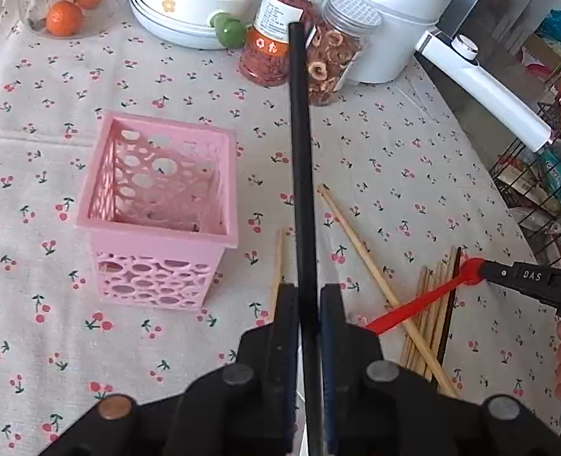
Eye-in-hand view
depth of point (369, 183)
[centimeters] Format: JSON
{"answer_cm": 38.6}
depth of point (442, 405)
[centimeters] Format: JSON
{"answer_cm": 6.6}
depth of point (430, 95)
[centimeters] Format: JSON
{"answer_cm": 53.4}
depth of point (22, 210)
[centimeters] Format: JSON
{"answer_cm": 24.3}
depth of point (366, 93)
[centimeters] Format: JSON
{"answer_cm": 47.6}
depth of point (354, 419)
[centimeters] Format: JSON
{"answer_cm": 6.9}
